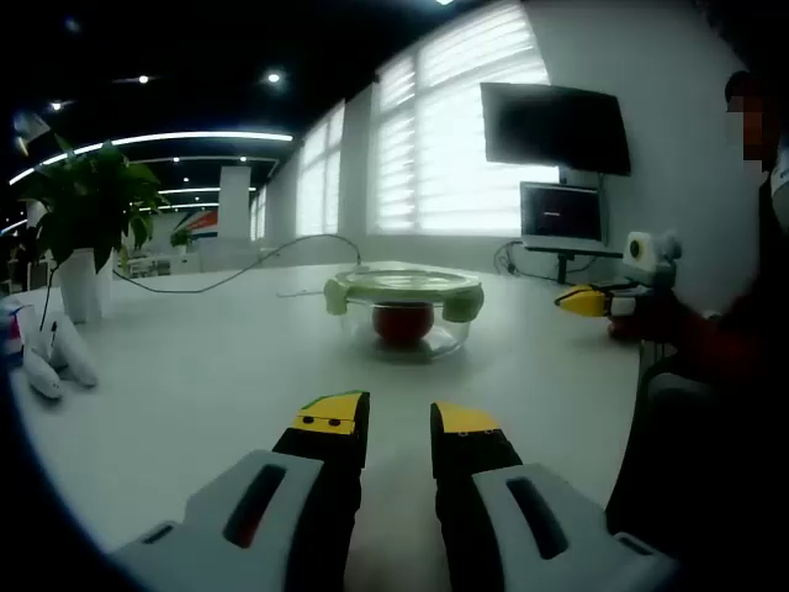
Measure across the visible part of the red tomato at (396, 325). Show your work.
True size ≈ 6.4 cm
Edge pixels: (374, 325), (432, 325)
Size in the image = 432 − 374 = 58 px
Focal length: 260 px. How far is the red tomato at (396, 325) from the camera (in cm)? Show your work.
Depth = focal length × true size / size in the image = 260 × 6.4 / 58 = 28.7 cm
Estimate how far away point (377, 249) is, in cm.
239.3
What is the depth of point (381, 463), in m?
0.118
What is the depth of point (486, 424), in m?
0.082
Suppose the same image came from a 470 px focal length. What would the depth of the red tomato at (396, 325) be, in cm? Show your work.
Depth = focal length × true size / size in the image = 470 × 6.4 / 58 = 51.9 cm
